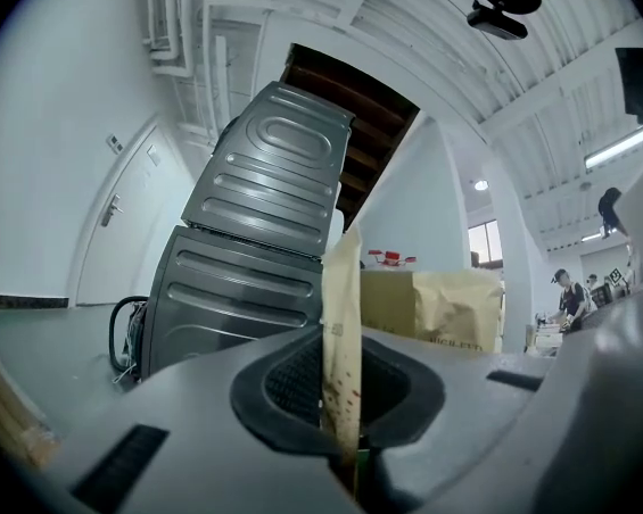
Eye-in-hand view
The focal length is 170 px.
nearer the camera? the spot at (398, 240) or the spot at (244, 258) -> The spot at (244, 258) is closer.
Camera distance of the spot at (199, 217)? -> Close to 0.451 m.
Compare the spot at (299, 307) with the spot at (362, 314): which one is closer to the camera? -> The spot at (299, 307) is nearer.
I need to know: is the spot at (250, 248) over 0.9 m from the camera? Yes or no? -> No.
